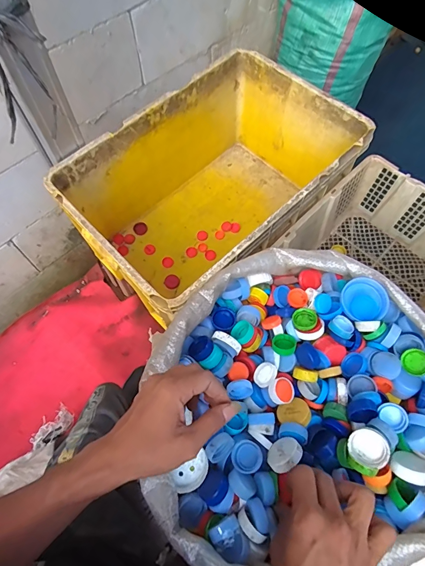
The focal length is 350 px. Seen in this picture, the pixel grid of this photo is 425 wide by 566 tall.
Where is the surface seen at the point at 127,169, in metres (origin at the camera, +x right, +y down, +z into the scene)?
(-0.215, -0.288, 0.877)

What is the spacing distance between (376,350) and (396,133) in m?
1.649

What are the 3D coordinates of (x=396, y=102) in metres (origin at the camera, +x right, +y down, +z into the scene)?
(1.044, -1.027, 1.967)

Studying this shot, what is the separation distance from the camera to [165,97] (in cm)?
80.5

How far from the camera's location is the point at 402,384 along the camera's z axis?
0.409 metres

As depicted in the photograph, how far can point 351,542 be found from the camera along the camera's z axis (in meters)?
0.281

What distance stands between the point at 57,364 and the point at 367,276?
48.15 inches

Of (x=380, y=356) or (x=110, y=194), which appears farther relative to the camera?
(x=110, y=194)

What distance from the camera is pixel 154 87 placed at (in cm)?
107.6

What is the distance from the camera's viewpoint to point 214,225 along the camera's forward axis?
1020mm

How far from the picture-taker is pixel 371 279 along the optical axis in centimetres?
45.1

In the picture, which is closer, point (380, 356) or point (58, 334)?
point (380, 356)

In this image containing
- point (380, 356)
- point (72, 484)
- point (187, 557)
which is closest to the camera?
point (72, 484)

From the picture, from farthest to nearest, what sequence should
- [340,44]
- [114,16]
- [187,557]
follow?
1. [340,44]
2. [114,16]
3. [187,557]

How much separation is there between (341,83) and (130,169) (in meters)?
0.836

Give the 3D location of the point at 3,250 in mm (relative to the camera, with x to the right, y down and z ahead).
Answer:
(-658, -103, 1091)

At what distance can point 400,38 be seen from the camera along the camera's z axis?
2.095 m

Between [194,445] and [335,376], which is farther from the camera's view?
[335,376]

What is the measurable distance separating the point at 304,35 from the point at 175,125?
617 mm

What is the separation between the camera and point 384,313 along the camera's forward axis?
0.442 metres

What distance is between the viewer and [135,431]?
11.70 inches

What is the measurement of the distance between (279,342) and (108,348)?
3.411ft

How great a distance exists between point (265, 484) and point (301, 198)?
0.514 meters
